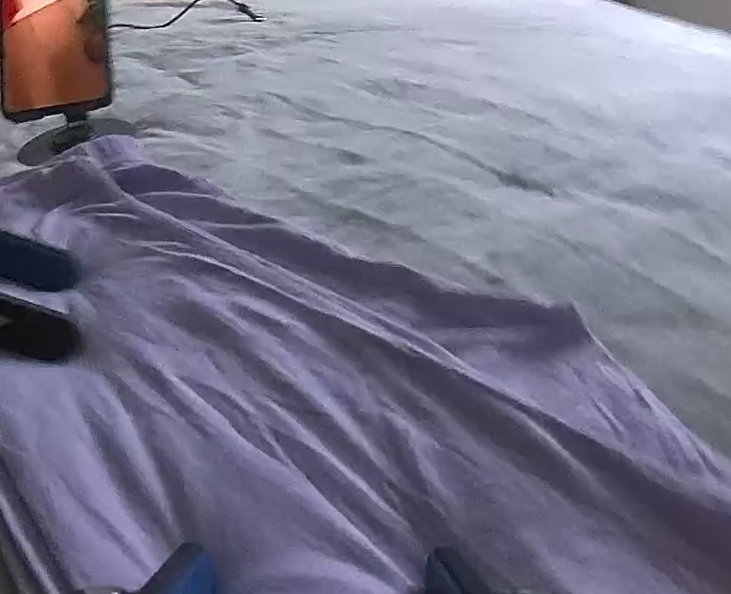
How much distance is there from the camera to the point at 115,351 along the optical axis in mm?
216

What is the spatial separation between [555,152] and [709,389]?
0.795 feet

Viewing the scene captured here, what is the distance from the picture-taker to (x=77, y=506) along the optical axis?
157mm

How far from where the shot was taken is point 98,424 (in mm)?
185

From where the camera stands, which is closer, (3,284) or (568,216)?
(3,284)

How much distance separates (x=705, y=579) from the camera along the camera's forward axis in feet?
0.472

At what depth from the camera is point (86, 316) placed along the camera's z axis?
23.4 cm

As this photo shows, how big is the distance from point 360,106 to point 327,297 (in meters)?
0.291

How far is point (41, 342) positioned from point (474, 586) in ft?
0.550

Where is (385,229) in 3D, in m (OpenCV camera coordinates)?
(0.009, -0.031, 0.317)

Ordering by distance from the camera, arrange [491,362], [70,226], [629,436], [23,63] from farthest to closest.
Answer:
[23,63], [70,226], [491,362], [629,436]

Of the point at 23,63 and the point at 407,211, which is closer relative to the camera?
the point at 407,211

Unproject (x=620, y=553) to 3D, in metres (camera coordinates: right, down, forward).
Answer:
(0.062, 0.060, 0.153)

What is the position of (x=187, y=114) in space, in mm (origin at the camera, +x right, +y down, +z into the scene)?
(-124, -133, 479)

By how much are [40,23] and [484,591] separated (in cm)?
43.0

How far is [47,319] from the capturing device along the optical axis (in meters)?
0.213

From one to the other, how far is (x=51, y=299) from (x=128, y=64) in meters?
0.500

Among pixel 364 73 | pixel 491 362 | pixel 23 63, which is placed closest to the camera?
pixel 491 362

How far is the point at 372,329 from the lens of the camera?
0.222 metres

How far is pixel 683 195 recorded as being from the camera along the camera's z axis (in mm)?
388

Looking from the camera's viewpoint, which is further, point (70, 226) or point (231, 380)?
point (70, 226)

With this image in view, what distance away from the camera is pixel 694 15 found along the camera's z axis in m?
2.192

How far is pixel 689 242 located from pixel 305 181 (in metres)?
0.199
